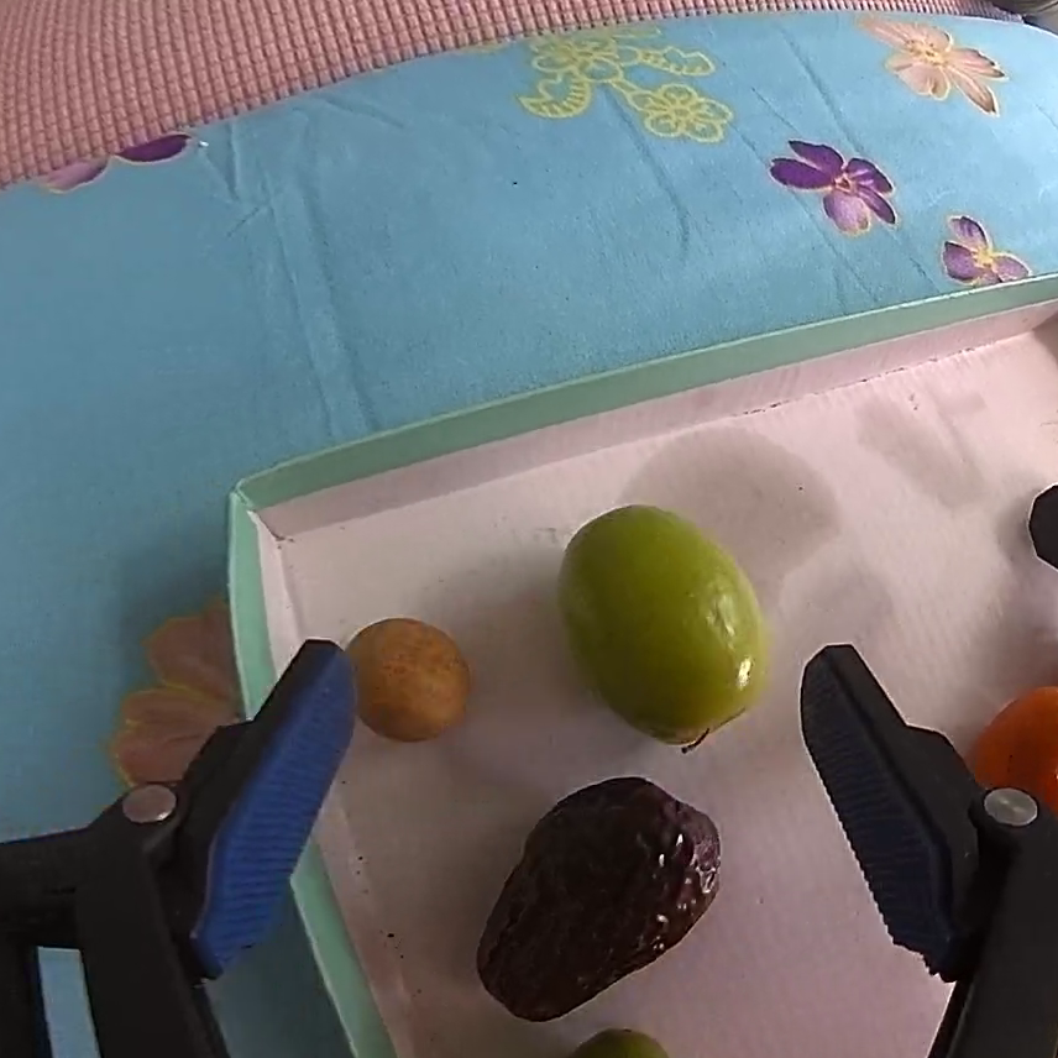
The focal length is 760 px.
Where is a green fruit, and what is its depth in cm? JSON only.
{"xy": [664, 624], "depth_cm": 13.9}
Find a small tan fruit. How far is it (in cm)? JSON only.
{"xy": [409, 674], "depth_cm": 14.2}
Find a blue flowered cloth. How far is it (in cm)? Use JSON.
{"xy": [388, 267], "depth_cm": 21.4}
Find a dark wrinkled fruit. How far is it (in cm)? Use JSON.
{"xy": [616, 875], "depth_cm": 12.0}
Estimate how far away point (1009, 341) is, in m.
0.23
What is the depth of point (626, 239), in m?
0.23
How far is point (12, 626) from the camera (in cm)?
15.6
